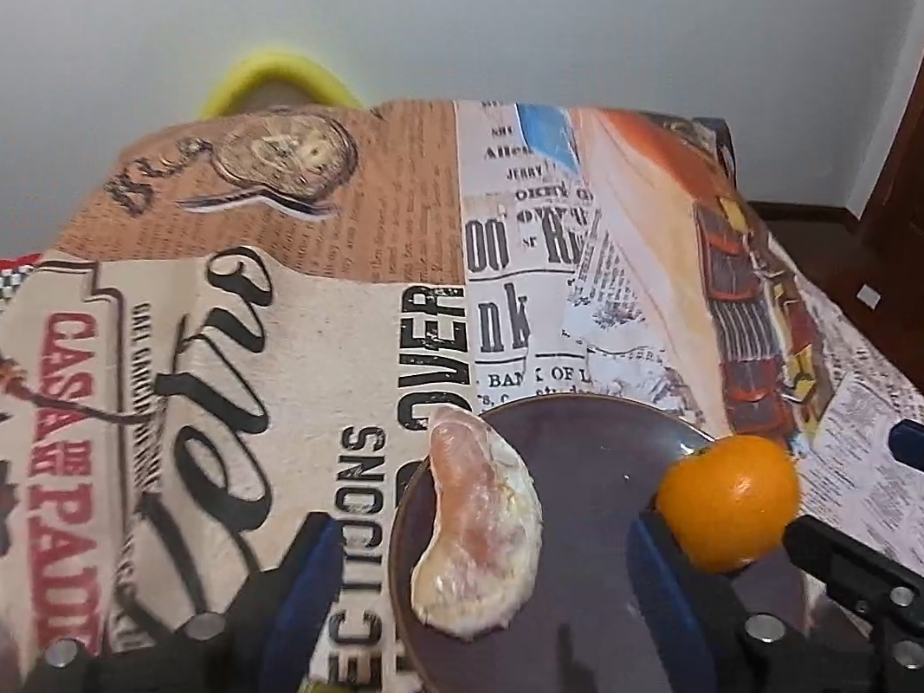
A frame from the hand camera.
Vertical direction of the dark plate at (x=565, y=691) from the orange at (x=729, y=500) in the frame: down
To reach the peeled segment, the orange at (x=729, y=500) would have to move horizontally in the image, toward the left.
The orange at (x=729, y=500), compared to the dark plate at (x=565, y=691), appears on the right side in the image.
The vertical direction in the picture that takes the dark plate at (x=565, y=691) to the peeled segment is up.
